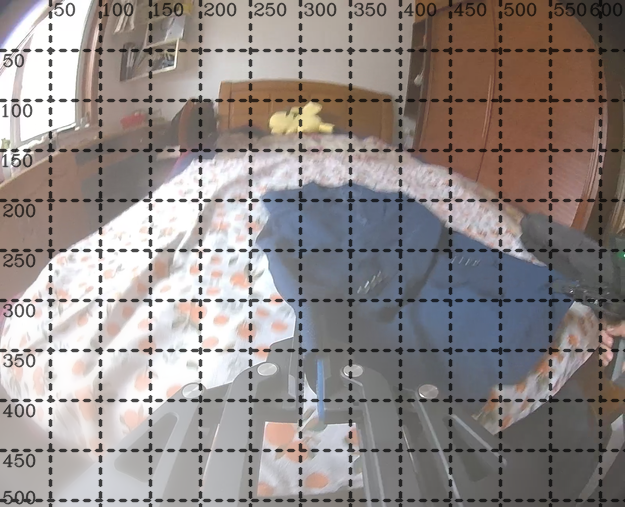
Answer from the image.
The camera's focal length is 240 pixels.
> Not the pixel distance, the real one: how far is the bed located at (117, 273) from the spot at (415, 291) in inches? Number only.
19.2
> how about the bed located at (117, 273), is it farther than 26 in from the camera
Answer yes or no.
no
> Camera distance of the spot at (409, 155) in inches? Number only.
59.4
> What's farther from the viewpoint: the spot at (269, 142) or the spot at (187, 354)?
spot at (269, 142)
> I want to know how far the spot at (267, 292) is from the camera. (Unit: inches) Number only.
12.9
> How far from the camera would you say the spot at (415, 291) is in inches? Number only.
12.5
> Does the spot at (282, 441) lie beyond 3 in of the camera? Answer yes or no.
yes
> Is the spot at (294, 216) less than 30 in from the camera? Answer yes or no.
yes
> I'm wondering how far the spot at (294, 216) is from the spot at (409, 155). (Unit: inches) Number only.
57.3
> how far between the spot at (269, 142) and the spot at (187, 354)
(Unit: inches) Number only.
61.0
